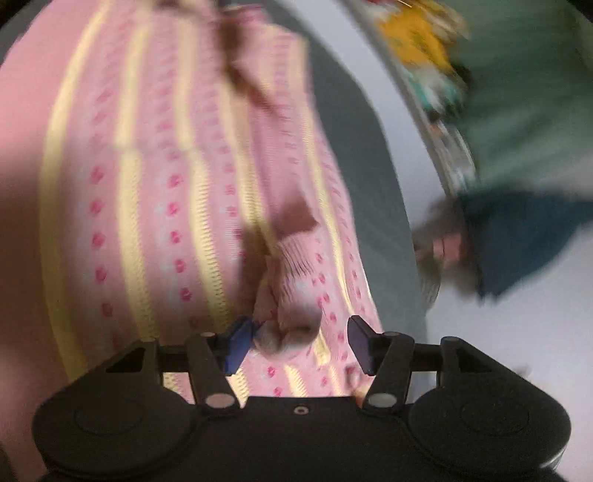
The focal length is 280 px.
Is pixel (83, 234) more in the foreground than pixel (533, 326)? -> yes
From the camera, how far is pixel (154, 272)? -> 11.6 centimeters
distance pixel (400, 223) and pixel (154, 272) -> 53.2 centimeters
